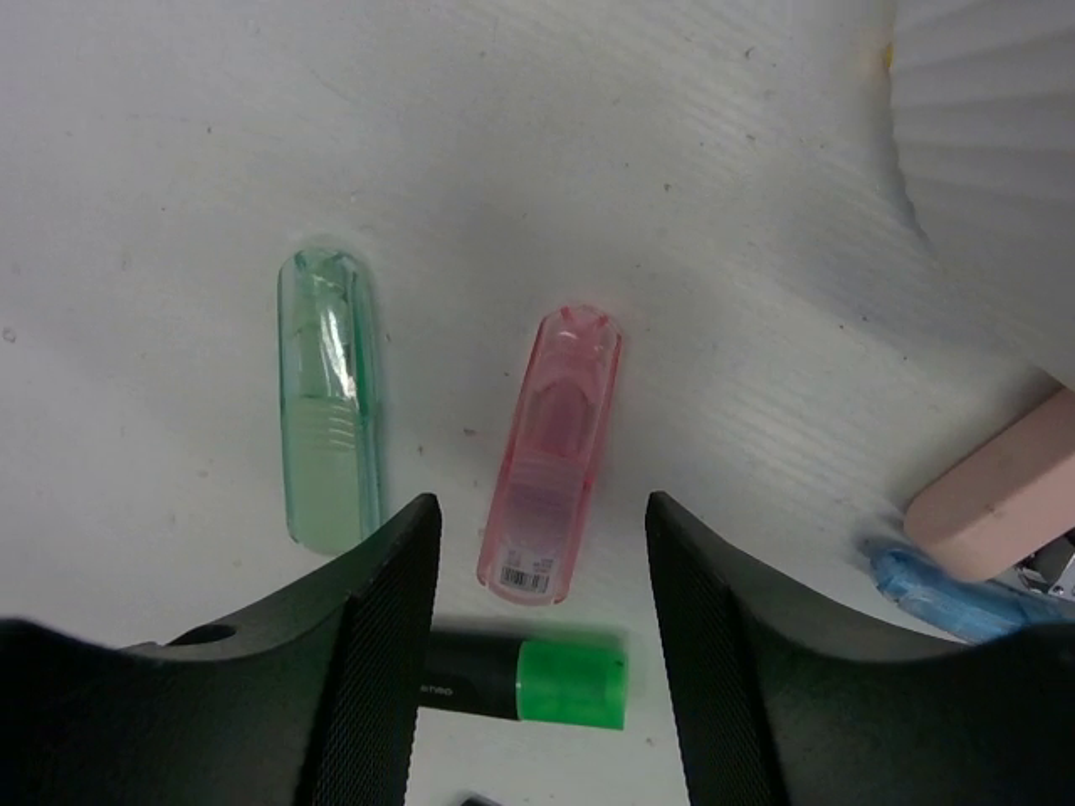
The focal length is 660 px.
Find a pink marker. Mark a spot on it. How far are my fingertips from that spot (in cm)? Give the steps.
Where the fingertips would meet: at (544, 493), depth ≈ 14.9 cm
Pink marker: at (534, 524), depth ≈ 17.5 cm
Ahead = object depth − fingertip depth = 17.5 − 14.9 = 2.6 cm
Right of the fingertips ≈ -0.3 cm
Down from the fingertips ≈ 1.1 cm
Straight-line distance = √(ahead² + right² + down²) = √(2.6² + (-0.3)² + 1.1²) = 2.8 cm
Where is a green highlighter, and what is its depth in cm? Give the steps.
Pixel: (330, 402)
Opposite edges: (281, 403), (379, 398)
Apparent size = √((379 − 281)² + (403 − 398)²) = 98 px
Actual size ≈ 2.5 cm
Distance = focal length × actual size ÷ apparent size = 660 × 2.5 ÷ 98 = 16.8 cm
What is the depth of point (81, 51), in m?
0.152
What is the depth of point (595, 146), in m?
0.148
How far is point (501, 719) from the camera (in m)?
0.220
